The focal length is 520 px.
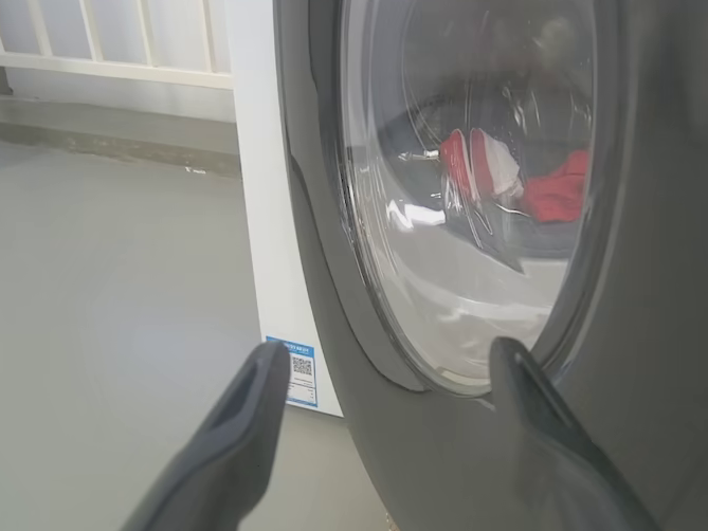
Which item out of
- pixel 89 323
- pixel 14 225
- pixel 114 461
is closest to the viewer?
pixel 114 461

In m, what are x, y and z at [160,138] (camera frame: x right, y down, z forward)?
(-0.561, -0.368, 1.571)

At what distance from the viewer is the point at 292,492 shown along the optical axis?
25.03 inches

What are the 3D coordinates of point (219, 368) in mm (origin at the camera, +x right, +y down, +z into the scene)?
(-214, 169, 833)

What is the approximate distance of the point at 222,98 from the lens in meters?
1.634

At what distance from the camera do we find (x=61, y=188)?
1.501m

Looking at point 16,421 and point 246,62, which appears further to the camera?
point 16,421

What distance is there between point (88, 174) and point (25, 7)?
47.4 centimetres

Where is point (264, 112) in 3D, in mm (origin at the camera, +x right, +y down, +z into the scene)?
(-86, -147, 521)

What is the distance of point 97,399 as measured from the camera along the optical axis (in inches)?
30.62

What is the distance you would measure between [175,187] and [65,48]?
53.5 cm

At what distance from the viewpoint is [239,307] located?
38.99 inches

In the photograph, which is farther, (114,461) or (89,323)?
(89,323)

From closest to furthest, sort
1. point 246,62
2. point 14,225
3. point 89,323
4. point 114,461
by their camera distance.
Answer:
point 246,62 → point 114,461 → point 89,323 → point 14,225

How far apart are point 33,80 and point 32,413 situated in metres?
1.406

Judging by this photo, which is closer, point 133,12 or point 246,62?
point 246,62

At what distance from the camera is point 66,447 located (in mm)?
697

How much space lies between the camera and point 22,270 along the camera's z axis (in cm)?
110.9

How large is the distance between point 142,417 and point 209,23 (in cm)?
110.1

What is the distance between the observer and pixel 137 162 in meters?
1.646

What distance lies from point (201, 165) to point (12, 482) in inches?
43.21

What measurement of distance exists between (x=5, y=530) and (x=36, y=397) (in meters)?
0.232

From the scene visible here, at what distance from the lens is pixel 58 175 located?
62.95 inches
